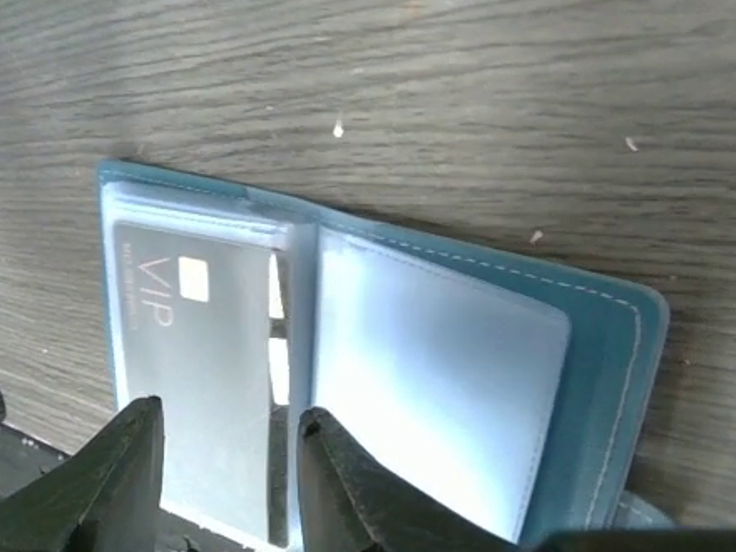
Camera-to-pixel (718,322) range?
Options: 0.079 metres | 0.133 metres
0.133 metres
Camera-to-pixel (455,29) range?
Options: 0.144 metres | 0.083 metres | 0.048 metres
0.144 metres
Camera-to-pixel (201,345) range?
Options: 0.179 metres | 0.022 metres | 0.089 metres | 0.045 metres
0.179 metres
